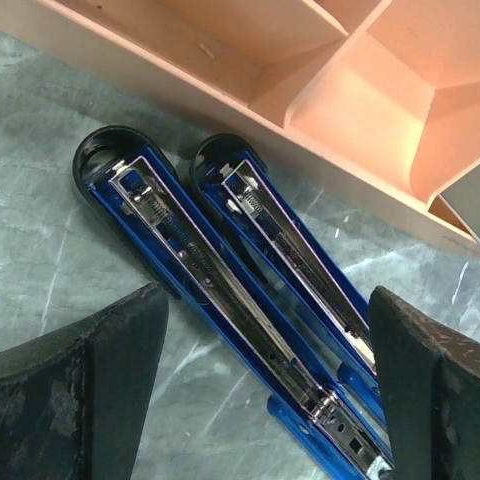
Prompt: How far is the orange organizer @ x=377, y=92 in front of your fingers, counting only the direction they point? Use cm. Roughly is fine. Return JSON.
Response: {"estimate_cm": 8}

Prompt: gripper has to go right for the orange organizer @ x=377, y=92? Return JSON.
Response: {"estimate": true}

